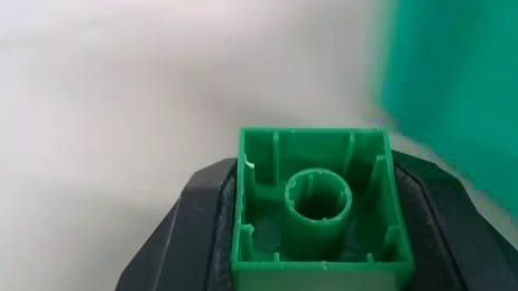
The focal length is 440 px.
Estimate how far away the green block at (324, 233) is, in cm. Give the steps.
Real size ≈ 2.8 cm
Edge pixels: (233, 233), (406, 233)
Apparent size = 406 - 233 = 173 px
Distance = focal length × real size / apparent size = 440 × 2.8 / 173 = 7.1 cm
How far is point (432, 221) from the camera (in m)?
0.066
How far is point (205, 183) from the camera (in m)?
0.075
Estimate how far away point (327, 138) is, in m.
0.087
